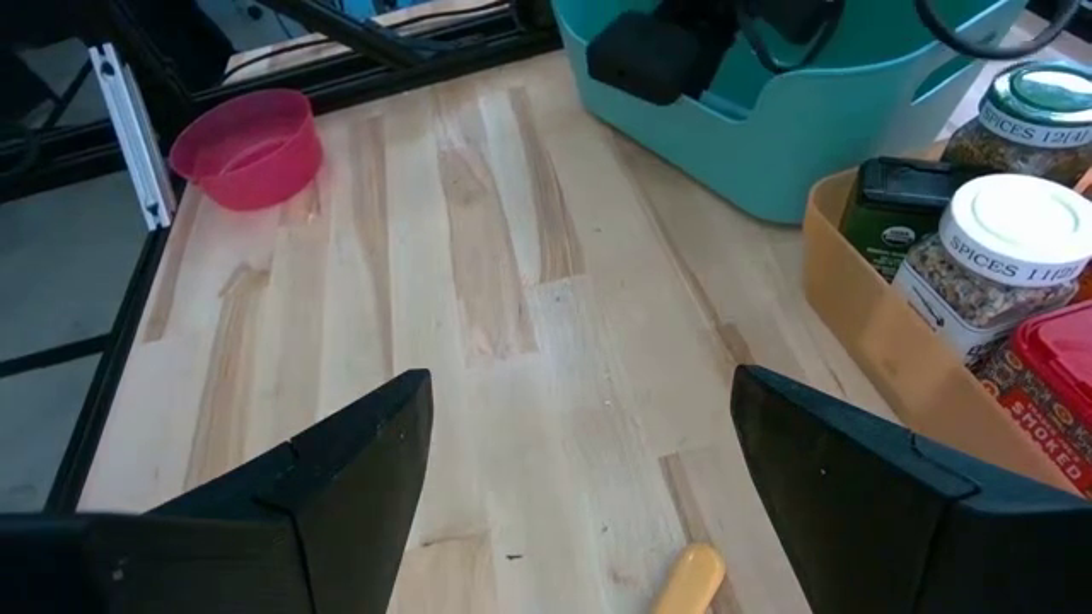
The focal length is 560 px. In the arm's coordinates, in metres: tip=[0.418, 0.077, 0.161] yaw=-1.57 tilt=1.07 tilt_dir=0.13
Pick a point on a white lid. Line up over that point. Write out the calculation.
White lid: pixel (1017, 219)
Where the gripper would land: (658, 594)
Error right in the image ≈ 0.144 m
Error up in the image ≈ 0.089 m
Image right, in the arm's axes = (cos(yaw), sin(yaw)) = (cos(-1.57), sin(-1.57)) = (0.001, -1.000)
Image up, in the arm's axes = (-sin(yaw), cos(yaw)) = (1.000, 0.001)
Move = error right × image right + error up × image up = 0.144 × (0.001, -1.000) + 0.089 × (1.000, 0.001) = (0.089, -0.144) m
New position = tip + move = (0.418, 0.077) + (0.089, -0.144) = (0.507, -0.067) m
Distance to move = √(0.089² + (-0.144)²) = 0.169 m
Already lined up (within 0.02 m)? 0.169 ≥ 0.02, so no
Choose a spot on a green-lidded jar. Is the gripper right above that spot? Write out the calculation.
Green-lidded jar: pixel (1026, 137)
Where the gripper would land: (658, 594)
Error right in the image ≈ 0.177 m
Error up in the image ≈ 0.143 m
Image right, in the arm's axes = (cos(yaw), sin(yaw)) = (cos(-1.57), sin(-1.57)) = (0.001, -1.000)
Image up, in the arm's axes = (-sin(yaw), cos(yaw)) = (1.000, 0.001)
Move = error right × image right + error up × image up = 0.177 × (0.001, -1.000) + 0.143 × (1.000, 0.001) = (0.143, -0.177) m
New position = tip + move = (0.418, 0.077) + (0.143, -0.177) = (0.561, -0.100) m
Distance to move = √(0.143² + (-0.177)²) = 0.228 m
Lined up (within 0.02 m)? 0.228 ≥ 0.02, so no
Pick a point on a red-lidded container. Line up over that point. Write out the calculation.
Red-lidded container: pixel (1036, 374)
Where the gripper would land: (658, 594)
Error right in the image ≈ 0.141 m
Error up in the image ≈ 0.047 m
Image right, in the arm's axes = (cos(yaw), sin(yaw)) = (cos(-1.57), sin(-1.57)) = (0.001, -1.000)
Image up, in the arm's axes = (-sin(yaw), cos(yaw)) = (1.000, 0.001)
Move = error right × image right + error up × image up = 0.141 × (0.001, -1.000) + 0.047 × (1.000, 0.001) = (0.047, -0.141) m
New position = tip + move = (0.418, 0.077) + (0.047, -0.141) = (0.465, -0.064) m
Distance to move = √(0.047² + (-0.141)²) = 0.149 m
Already lined up (within 0.02 m)? 0.149 ≥ 0.02, so no
